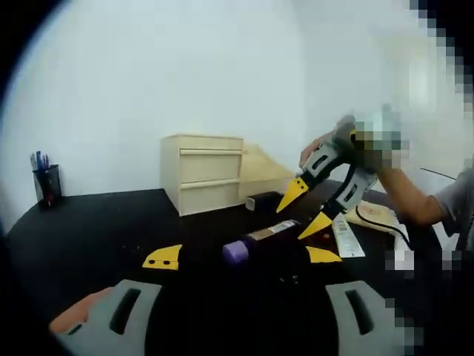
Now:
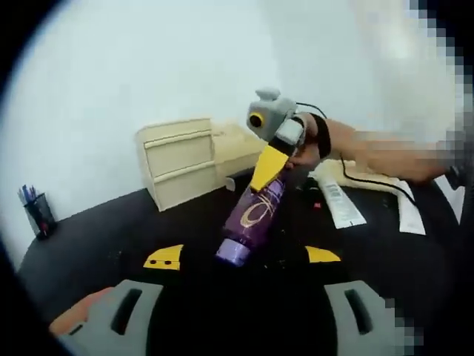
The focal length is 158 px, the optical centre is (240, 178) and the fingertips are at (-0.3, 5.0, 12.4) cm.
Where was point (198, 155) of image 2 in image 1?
[226, 171]
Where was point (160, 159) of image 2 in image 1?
[191, 167]
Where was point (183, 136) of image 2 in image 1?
[216, 151]
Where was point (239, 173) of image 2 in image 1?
[259, 195]
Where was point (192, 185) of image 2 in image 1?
[214, 198]
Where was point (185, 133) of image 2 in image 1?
[219, 148]
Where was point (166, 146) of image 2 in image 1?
[198, 157]
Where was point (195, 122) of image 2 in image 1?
[230, 140]
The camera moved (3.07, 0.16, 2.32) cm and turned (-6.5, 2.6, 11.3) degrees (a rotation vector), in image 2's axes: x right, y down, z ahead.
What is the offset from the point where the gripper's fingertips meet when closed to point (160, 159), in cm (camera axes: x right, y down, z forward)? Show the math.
Same point in image 1: (191, 167)
Lens distortion: too large to triangulate
Depth by eye ≈ 23.6 cm
Right of the camera ≈ -13.2 cm
Down from the camera ≈ -3.2 cm
From the fingertips = (right, down, depth) - fingertips = (-13.2, -3.2, 23.6) - (-0.3, 5.0, 12.4) = (-12.9, -8.2, 11.2) cm
Between the fingers? no
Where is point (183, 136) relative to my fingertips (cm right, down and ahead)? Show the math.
Same point in image 1: (216, 151)
Lens distortion: too large to triangulate
Depth by eye ≈ 25.5 cm
Right of the camera ≈ -9.9 cm
Down from the camera ≈ -7.2 cm
From the fingertips = (right, down, depth) - fingertips = (-9.9, -7.2, 25.5) - (-0.3, 5.0, 12.4) = (-9.6, -12.2, 13.1) cm
Between the fingers? no
